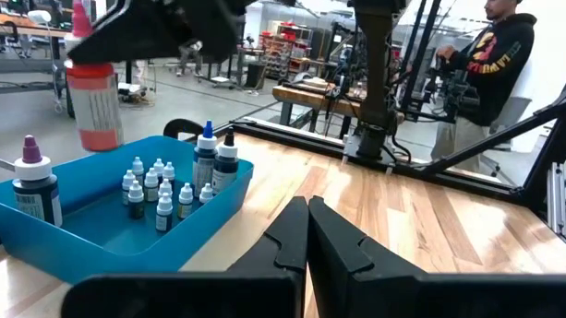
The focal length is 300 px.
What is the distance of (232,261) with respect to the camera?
0.350 metres

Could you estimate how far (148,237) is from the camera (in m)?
0.361

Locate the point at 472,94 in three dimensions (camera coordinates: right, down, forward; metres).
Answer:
(1.067, -0.365, 1.675)

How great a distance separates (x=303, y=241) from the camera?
71 millimetres

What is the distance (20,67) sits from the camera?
12.109ft

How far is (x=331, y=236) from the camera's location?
7.3 cm

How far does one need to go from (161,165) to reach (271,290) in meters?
0.466

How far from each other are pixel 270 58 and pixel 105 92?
14.548ft

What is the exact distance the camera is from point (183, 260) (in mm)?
332

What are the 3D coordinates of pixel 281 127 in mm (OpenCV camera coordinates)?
(-6, -94, 901)

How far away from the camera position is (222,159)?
43.8 centimetres

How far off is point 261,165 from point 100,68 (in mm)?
431

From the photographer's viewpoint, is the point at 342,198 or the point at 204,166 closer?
the point at 204,166

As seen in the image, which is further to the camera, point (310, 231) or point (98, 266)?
point (98, 266)

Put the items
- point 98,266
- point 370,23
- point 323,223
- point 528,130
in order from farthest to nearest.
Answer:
point 528,130
point 370,23
point 98,266
point 323,223

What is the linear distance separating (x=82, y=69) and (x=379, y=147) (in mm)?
663

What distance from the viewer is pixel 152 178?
1.401 feet

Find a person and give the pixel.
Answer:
(488, 70)
